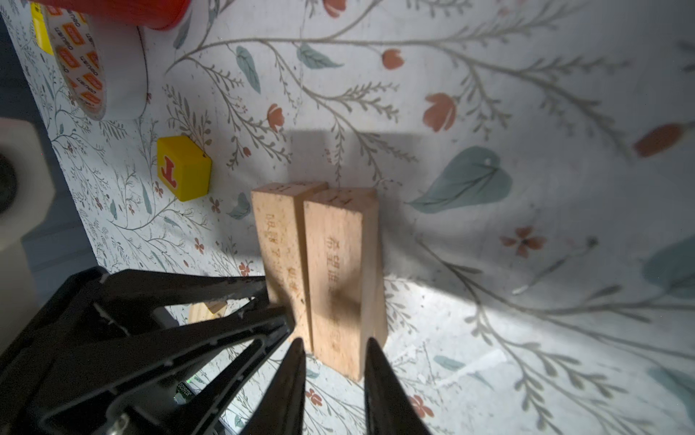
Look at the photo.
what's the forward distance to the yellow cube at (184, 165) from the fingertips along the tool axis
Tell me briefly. Roughly 8.4 cm.
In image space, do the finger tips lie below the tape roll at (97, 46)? Yes.
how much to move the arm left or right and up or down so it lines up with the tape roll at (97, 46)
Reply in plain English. Needs 14.2 cm to the left and 10.5 cm up to point at the tape roll at (97, 46).
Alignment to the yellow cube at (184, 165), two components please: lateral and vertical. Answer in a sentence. 9.0 cm to the left and 4.4 cm up should do it.
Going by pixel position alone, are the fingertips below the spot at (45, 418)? No.
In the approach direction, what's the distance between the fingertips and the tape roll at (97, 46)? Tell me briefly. Around 11.5 cm to go.
